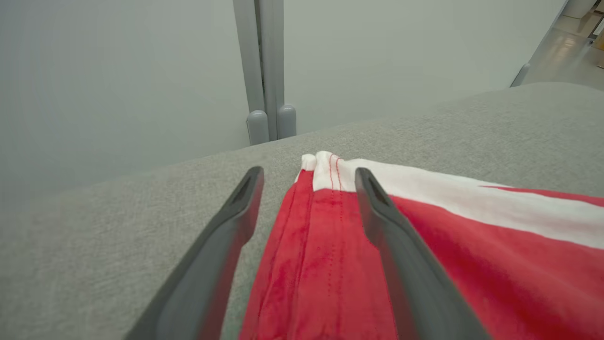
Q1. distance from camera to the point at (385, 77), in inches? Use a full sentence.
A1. Looking through the camera, the point at (385, 77) is about 20.8 in away.

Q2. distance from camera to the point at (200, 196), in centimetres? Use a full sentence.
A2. From the viewpoint of this photo, the point at (200, 196) is 14.5 cm away.

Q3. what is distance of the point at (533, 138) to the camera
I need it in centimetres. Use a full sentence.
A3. From where the picture was taken, the point at (533, 138) is about 21.1 cm away.

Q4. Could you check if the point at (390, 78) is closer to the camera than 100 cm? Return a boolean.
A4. True

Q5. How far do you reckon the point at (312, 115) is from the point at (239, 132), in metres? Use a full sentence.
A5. The point at (239, 132) lies at a distance from the point at (312, 115) of about 0.162 m.

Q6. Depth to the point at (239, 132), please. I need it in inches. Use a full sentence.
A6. The camera sees the point at (239, 132) at a depth of 18.1 in.

